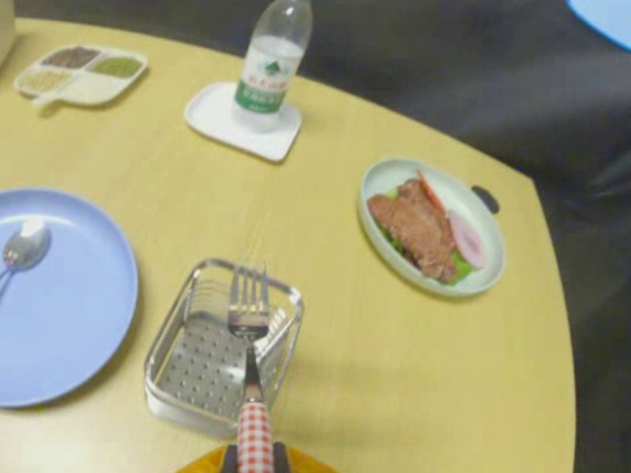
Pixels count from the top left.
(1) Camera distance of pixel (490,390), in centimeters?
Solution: From where the picture was taken, pixel (490,390) is about 41cm away.
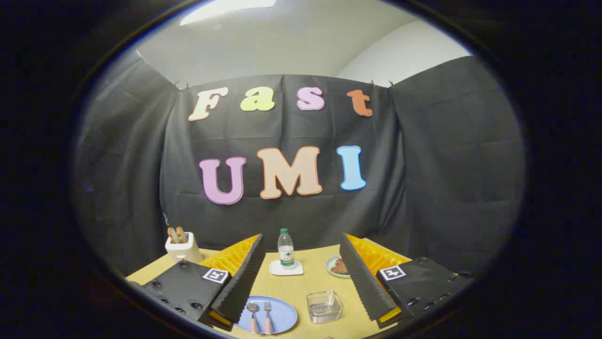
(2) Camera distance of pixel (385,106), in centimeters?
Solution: From where the picture was taken, pixel (385,106) is about 91cm away.
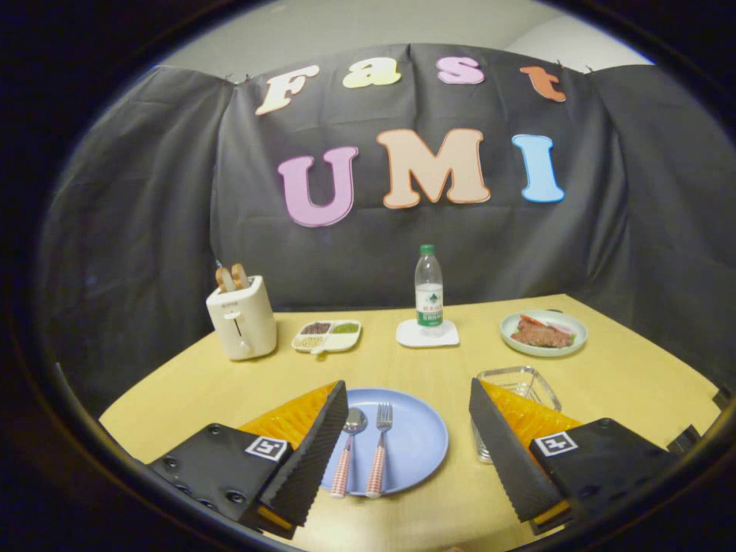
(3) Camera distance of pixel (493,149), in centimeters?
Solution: From where the picture was taken, pixel (493,149) is about 64cm away.
